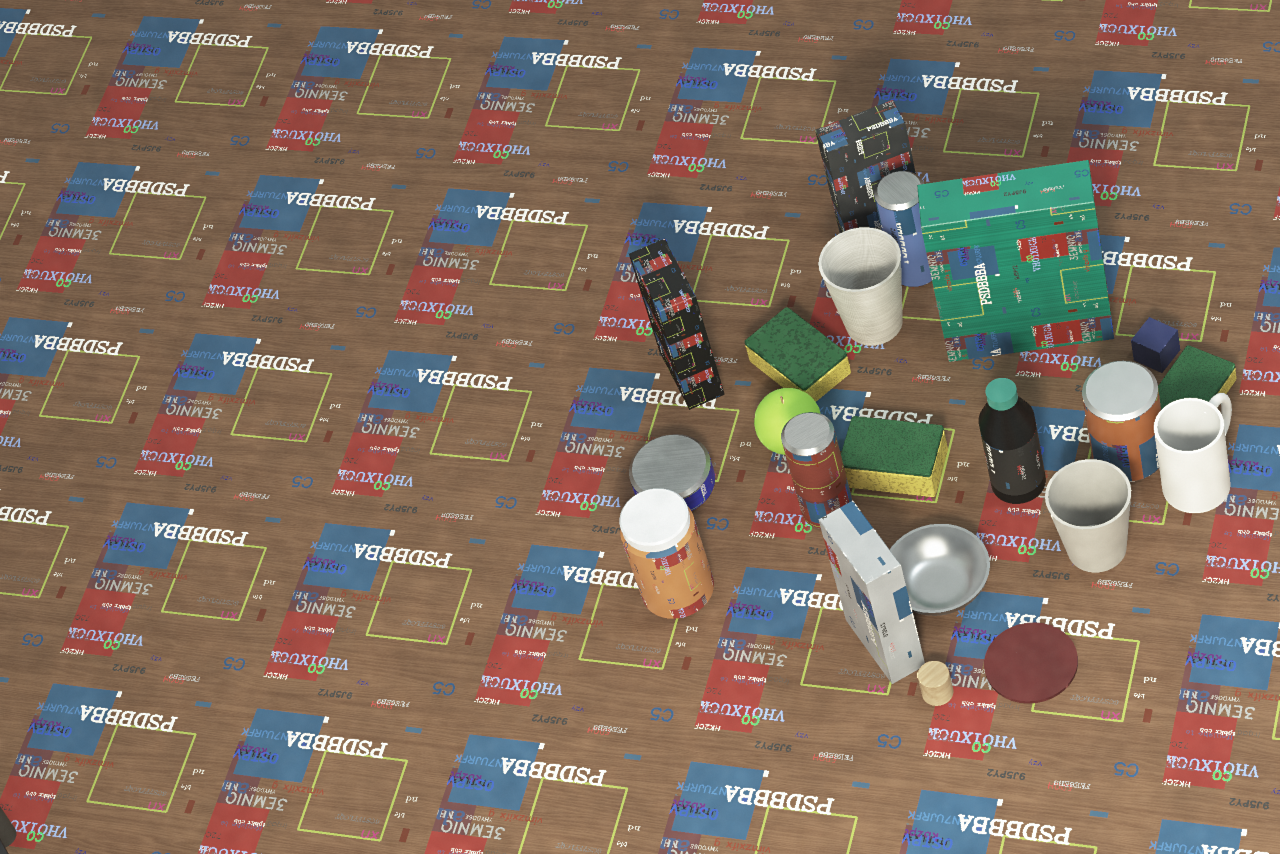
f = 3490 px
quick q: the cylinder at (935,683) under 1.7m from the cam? no
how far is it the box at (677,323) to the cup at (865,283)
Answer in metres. 0.24
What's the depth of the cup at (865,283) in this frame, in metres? 3.66
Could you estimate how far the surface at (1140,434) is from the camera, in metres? 3.42
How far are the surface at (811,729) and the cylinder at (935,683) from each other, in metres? 0.13
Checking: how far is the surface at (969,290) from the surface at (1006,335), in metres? 0.09
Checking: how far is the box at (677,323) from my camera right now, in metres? 3.54
